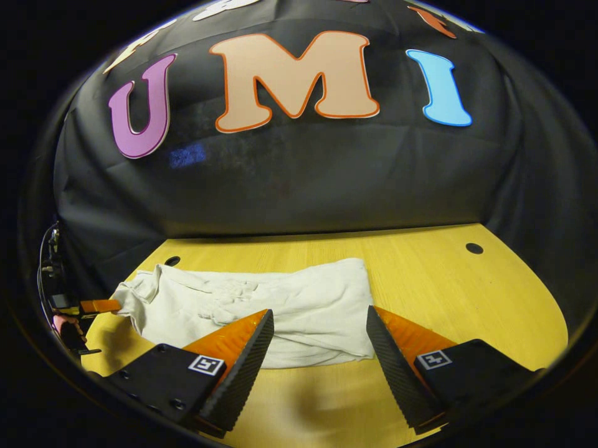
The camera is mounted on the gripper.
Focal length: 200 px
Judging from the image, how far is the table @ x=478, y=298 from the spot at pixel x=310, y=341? around 34.0 centimeters
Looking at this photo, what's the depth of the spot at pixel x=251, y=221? around 49.6 centimeters
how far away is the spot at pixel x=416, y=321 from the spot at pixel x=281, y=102 around 52.2 centimeters
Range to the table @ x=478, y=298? around 24.8 centimeters
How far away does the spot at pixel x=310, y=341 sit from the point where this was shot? around 23.6 centimeters
